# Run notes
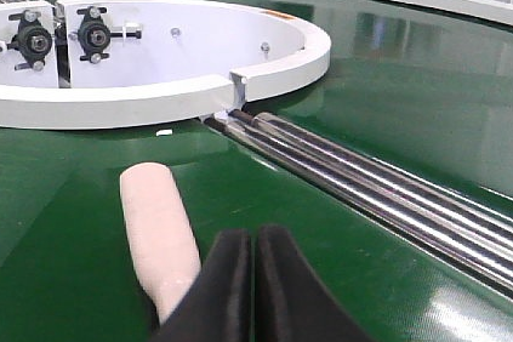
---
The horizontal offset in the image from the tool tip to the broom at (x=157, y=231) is 2.1 inches left.
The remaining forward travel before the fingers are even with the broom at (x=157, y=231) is 8.2 inches.
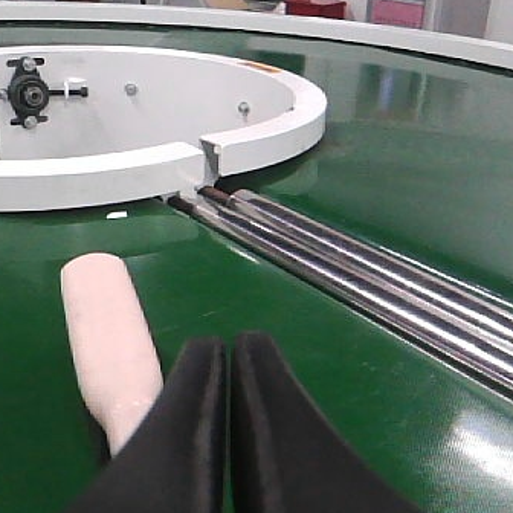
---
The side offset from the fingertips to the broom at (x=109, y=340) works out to 2.1 inches left.
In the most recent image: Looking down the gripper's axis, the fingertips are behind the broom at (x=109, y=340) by 8.2 inches.
